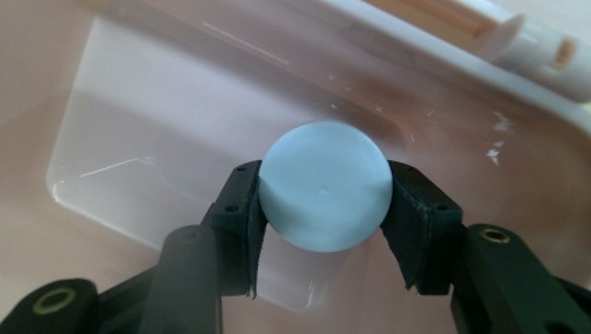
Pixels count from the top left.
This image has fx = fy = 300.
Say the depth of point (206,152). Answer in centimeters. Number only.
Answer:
19.1
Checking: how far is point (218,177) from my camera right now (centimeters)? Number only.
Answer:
19.3
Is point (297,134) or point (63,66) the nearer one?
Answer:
point (297,134)
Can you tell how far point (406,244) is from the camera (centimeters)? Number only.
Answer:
8.4
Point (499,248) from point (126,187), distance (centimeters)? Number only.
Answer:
20.5
